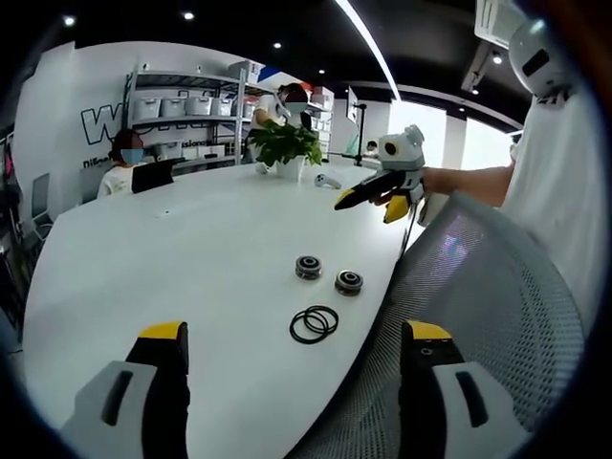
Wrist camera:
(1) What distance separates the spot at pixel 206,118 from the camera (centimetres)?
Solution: 192.1
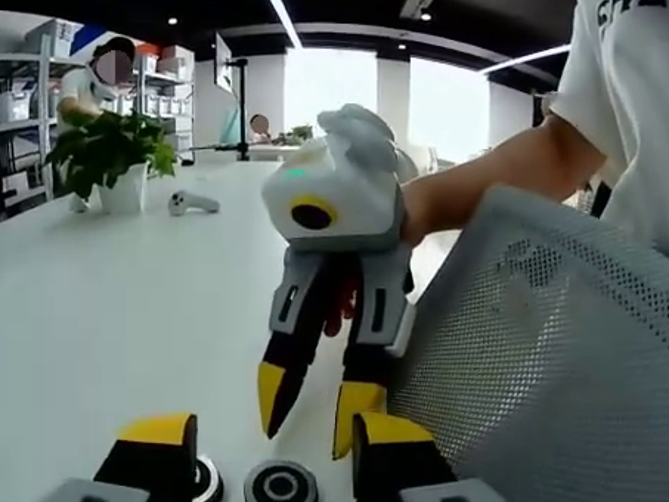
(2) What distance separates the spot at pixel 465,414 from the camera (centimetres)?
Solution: 17.7
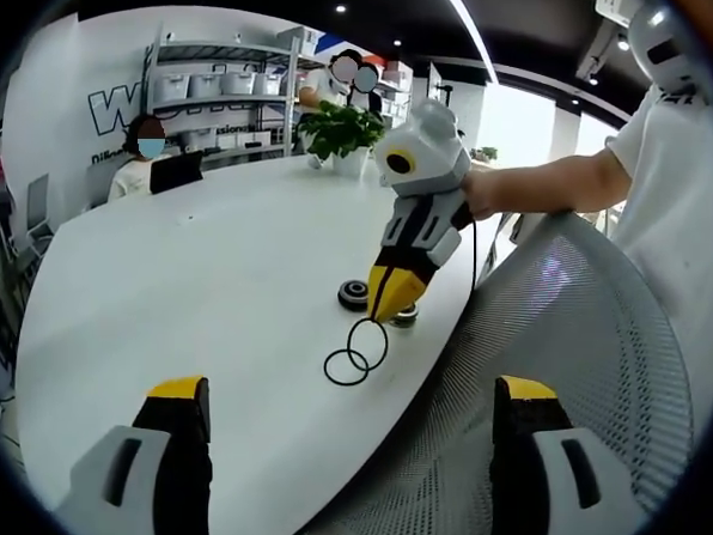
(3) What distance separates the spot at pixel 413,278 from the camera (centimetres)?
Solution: 19.7
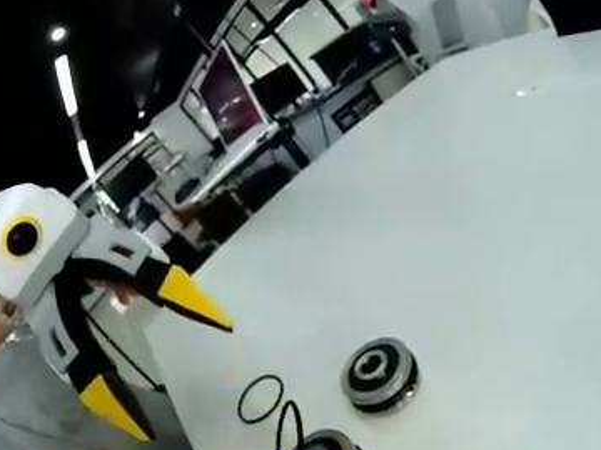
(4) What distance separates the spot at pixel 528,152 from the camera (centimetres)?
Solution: 28.5
